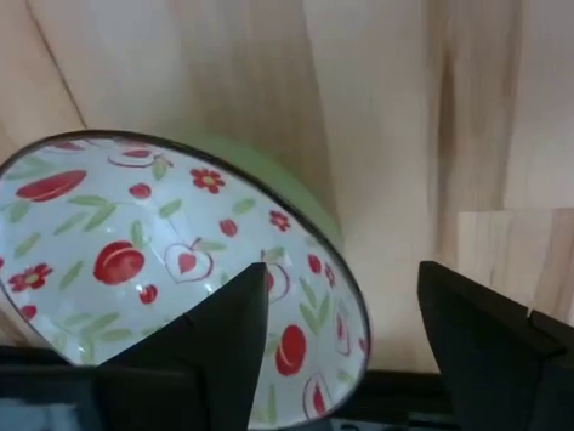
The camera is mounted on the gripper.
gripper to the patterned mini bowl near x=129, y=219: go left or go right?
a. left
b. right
a. left
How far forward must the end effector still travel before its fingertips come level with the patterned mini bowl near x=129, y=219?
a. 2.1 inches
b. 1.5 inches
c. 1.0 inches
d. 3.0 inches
a. 2.1 inches
